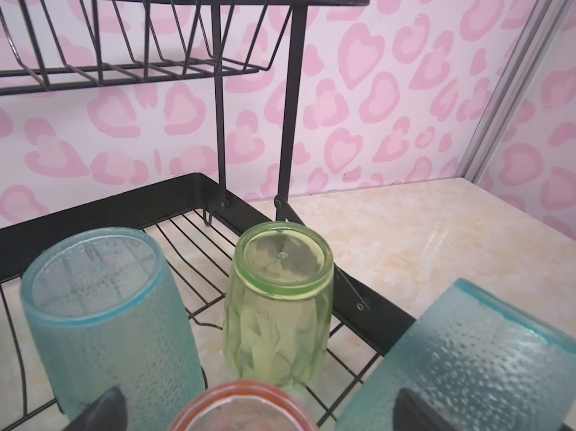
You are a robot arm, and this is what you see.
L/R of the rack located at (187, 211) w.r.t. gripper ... left
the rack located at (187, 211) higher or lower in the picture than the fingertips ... higher
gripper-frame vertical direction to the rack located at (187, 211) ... down
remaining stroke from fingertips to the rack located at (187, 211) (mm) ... 297
